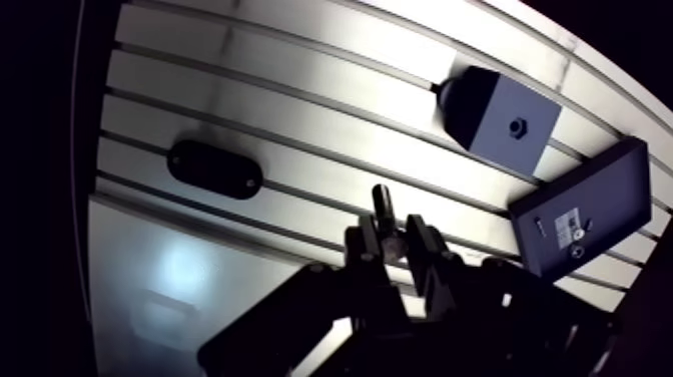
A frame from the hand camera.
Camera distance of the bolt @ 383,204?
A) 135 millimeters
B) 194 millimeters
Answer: B
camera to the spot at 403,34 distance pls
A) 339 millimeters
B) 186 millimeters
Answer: A
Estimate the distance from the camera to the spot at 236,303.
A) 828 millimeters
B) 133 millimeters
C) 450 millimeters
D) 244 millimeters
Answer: C
